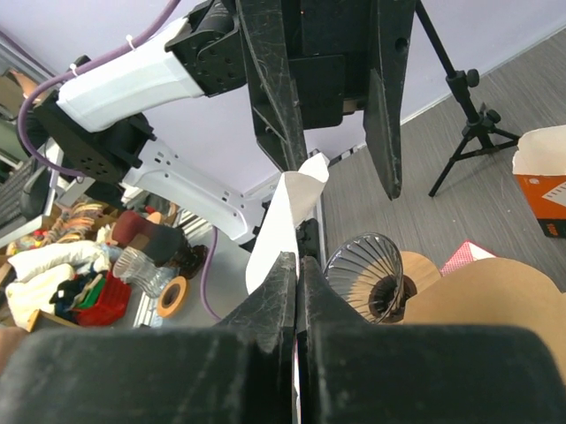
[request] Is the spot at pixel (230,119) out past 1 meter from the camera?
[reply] no
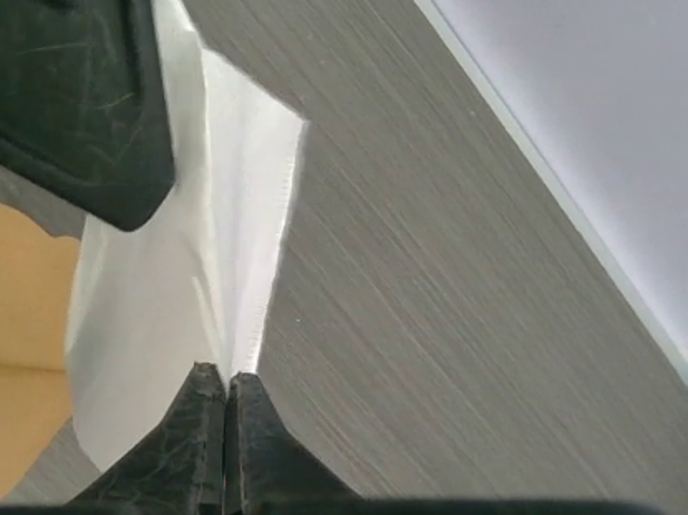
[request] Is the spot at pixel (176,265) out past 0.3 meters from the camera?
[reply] no
